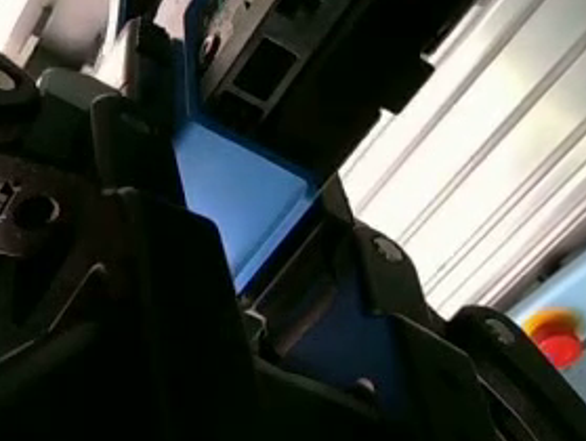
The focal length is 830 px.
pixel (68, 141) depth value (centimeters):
11.3
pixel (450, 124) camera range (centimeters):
52.5
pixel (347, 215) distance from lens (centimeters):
14.0
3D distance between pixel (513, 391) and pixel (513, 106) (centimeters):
42.1
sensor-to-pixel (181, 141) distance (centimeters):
12.5
